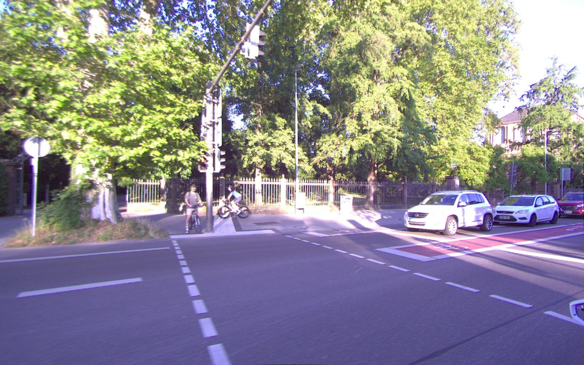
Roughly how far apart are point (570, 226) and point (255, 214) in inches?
569

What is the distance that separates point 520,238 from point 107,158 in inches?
549

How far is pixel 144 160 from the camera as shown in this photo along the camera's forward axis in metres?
12.1

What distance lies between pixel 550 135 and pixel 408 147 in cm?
4672

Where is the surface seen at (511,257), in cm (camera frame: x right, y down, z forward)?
(498, 160, 686)

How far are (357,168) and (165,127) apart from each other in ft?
102

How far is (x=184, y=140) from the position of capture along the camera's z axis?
11464mm

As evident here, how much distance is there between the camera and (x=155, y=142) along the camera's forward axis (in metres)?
9.12

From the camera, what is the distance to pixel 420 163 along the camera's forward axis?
2423cm

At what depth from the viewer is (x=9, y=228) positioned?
10.8 meters

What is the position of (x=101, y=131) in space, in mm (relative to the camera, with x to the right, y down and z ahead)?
(-5771, -1520, 8983)

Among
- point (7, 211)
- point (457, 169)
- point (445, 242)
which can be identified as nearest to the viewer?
point (445, 242)

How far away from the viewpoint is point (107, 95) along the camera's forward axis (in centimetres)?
775

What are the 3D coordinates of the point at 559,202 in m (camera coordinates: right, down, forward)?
(17.06, 1.09, 19.27)

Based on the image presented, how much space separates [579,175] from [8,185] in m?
73.6

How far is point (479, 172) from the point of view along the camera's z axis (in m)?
26.5

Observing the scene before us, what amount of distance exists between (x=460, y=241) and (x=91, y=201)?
12090 mm

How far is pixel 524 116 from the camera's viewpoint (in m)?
50.1

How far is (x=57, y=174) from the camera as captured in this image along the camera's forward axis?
95.3ft

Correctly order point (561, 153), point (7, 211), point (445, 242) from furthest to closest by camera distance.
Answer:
point (561, 153) → point (7, 211) → point (445, 242)

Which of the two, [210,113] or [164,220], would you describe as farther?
[164,220]

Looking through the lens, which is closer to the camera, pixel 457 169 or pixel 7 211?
pixel 7 211

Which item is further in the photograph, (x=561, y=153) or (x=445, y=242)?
(x=561, y=153)
